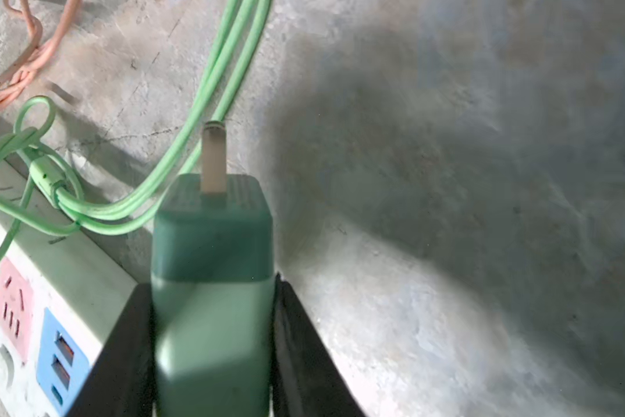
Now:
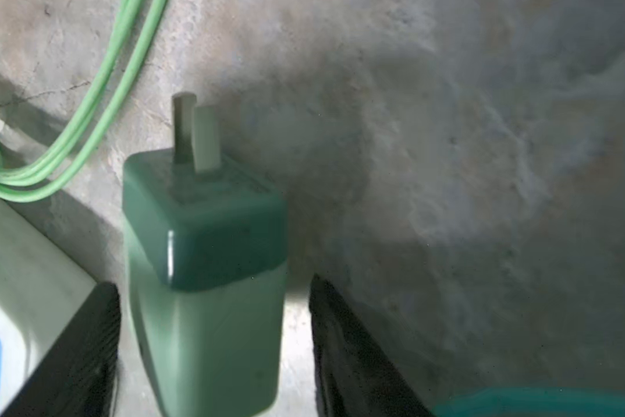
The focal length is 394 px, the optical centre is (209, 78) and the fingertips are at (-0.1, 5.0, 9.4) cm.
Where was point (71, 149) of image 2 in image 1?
[154, 190]
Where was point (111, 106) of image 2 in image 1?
[193, 155]
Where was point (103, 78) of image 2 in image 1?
[188, 130]
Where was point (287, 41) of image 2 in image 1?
[361, 110]
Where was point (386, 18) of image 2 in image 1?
[453, 98]
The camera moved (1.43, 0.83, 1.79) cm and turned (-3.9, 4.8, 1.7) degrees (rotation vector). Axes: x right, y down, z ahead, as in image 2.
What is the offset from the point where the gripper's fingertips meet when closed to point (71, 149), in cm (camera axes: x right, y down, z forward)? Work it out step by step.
In image 1: (154, 190)
Lens distortion: small
Without the rotation = (154, 190) rotated by (3.9, -4.8, -1.7) degrees = (124, 165)
Parallax in x = 124 - 71 = 53 px
Pixels from centre = 124 - 209 = -85 px
Depth = (focal length * move right - pixels from centre * move ahead) / parallax = (394 * 1.43 - (-85) * 1.79) / 53 = (563.42 - (-152.15)) / 53 = 715.57 / 53 = 13.5 cm
Right of the camera: about -4.8 cm
Down from the camera: about 2.3 cm
From the fingertips = (right, down, depth) - fingertips = (-4.8, 2.3, 13.5) - (-0.1, 5.0, 9.4) = (-4.7, -2.7, 4.1) cm
Between the fingers? no
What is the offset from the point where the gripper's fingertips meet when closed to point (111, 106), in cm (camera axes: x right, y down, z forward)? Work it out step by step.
In image 1: (193, 155)
Lens distortion: small
Without the rotation = (193, 155) rotated by (3.9, -4.8, -1.7) degrees = (162, 129)
Parallax in x = 162 - 111 = 51 px
Pixels from centre = 162 - 209 = -47 px
Depth = (focal length * move right - pixels from centre * move ahead) / parallax = (394 * 1.43 - (-47) * 1.79) / 51 = (563.42 - (-84.13)) / 51 = 647.55 / 51 = 12.7 cm
Right of the camera = (x - centre x) * depth / focal length = (111 - 209) * 12.7 / 394 = -3.2 cm
Down from the camera = (y - centre y) * depth / focal length = (106 - 78) * 12.7 / 394 = 0.9 cm
From the fingertips = (right, down, depth) - fingertips = (-3.2, 0.9, 12.7) - (-0.1, 5.0, 9.4) = (-3.1, -4.1, 3.3) cm
Between the fingers? no
